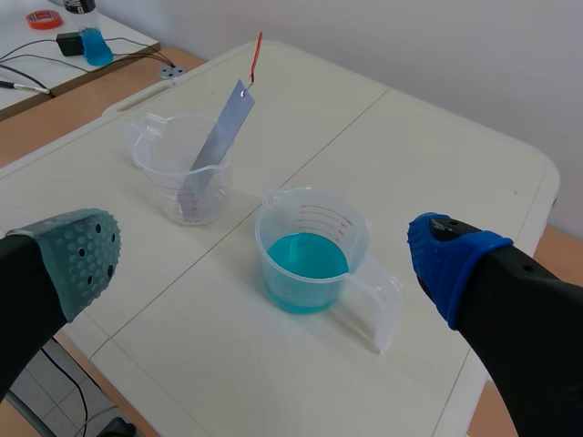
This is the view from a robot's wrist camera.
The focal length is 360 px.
I wonder if the board at (224, 130) is further away from the camera than the surface at (160, 74). Reply YES or NO.
NO
Please report the distance between the lens and the surface at (253, 13).
Roughly 81.0 cm.
distance camera the grey metal plate at (214, 147)
The camera is 36.0 cm from the grey metal plate at (214, 147).
Quick sanity check: the surface at (135, 278) more than 20 cm out from the camera? Reply YES or NO.
YES
Say the depth of the surface at (107, 367).
Estimated at 29.0 cm.
